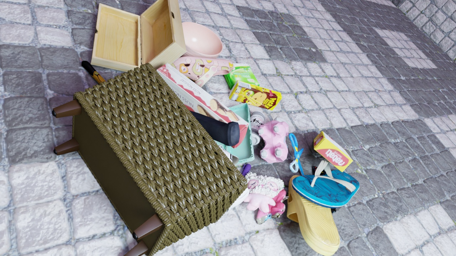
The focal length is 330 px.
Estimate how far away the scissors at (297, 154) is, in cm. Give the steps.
Opposite edges: (293, 133), (293, 172)
Physical span across the view ≈ 10.6 cm
Apparent span = 172 - 133 = 39 px
Distance from the camera = focal length · physical span / apparent span = 330 · 10.6 / 39 = 89.7 cm
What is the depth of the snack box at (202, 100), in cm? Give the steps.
Opposite edges: (160, 66), (244, 138)
Physical span across the view ≈ 27.3 cm
Apparent span = √((244 - 160)² + (138 - 66)²) = 111 px
Distance from the camera = focal length · physical span / apparent span = 330 · 27.3 / 111 = 81.2 cm
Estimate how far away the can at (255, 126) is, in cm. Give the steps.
Opposite edges: (255, 111), (257, 144)
Physical span across the view ≈ 9.1 cm
Apparent span = √((257 - 255)² + (144 - 111)²) = 33 px
Distance from the camera = focal length · physical span / apparent span = 330 · 9.1 / 33 = 91.0 cm
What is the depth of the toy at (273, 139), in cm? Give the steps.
Opposite edges: (273, 120), (273, 163)
Physical span across the view ≈ 11.5 cm
Apparent span = 163 - 120 = 43 px
Distance from the camera = focal length · physical span / apparent span = 330 · 11.5 / 43 = 88.3 cm
